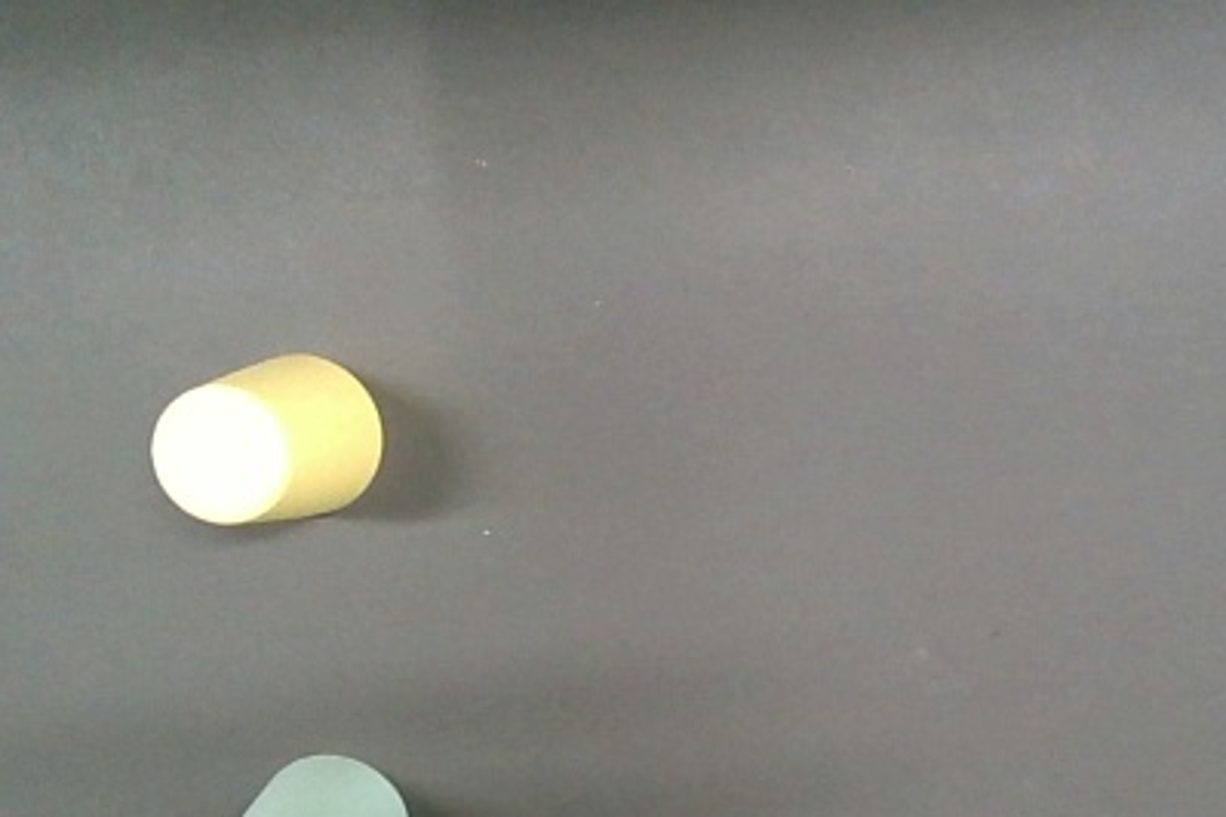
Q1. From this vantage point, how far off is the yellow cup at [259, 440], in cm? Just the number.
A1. 47.8

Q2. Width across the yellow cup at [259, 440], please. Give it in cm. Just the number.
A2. 6.5

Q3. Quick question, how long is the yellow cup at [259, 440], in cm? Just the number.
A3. 10.5

